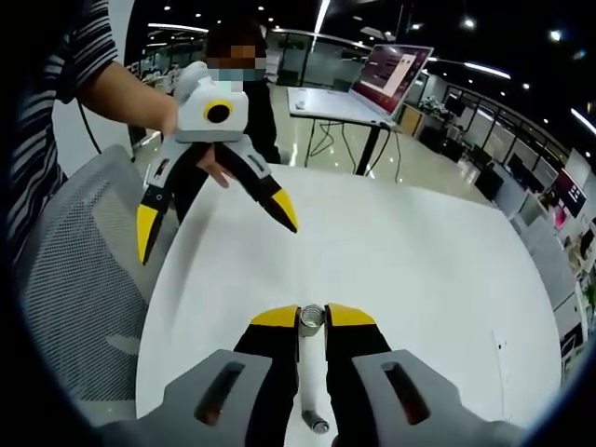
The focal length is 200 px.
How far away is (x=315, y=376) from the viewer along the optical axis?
16.6cm

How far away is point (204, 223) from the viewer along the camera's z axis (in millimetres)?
294

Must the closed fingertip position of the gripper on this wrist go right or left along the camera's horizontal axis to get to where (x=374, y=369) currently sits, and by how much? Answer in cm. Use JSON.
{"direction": "right", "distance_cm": 1.8}

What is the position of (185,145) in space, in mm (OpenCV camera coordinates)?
(-123, -76, 166)

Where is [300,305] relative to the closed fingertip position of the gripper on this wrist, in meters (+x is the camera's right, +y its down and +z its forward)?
(-0.011, 0.045, 0.104)

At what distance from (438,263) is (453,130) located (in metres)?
5.174

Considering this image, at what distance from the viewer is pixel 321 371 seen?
0.171 meters

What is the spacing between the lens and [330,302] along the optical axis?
0.785 ft

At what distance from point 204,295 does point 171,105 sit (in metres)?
0.258

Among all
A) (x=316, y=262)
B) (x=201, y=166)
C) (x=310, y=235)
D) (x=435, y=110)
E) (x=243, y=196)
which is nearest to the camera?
(x=201, y=166)

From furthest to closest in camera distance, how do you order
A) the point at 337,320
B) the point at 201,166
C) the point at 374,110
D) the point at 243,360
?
the point at 374,110 > the point at 201,166 > the point at 337,320 > the point at 243,360

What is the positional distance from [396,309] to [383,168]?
257.3 centimetres

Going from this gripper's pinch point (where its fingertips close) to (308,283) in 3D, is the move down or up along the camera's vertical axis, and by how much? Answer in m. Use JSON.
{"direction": "down", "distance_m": 0.023}

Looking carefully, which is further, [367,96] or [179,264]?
[367,96]

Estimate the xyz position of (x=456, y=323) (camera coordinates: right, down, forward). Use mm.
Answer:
(254, 174, 223)

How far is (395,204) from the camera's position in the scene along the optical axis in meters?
0.432

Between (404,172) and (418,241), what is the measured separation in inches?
104.34

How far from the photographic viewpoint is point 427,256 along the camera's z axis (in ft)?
1.068

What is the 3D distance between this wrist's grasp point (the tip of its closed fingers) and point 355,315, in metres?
0.042

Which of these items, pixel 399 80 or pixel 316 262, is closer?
pixel 316 262

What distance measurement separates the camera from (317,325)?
0.111 metres

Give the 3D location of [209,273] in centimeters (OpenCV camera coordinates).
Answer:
(-12.8, 7.2, 23.6)

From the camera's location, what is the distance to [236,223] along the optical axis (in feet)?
1.011

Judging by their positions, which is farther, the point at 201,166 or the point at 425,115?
the point at 425,115

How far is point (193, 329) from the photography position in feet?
0.581

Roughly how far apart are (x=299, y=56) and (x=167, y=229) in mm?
5471

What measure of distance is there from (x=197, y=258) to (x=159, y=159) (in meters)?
0.152
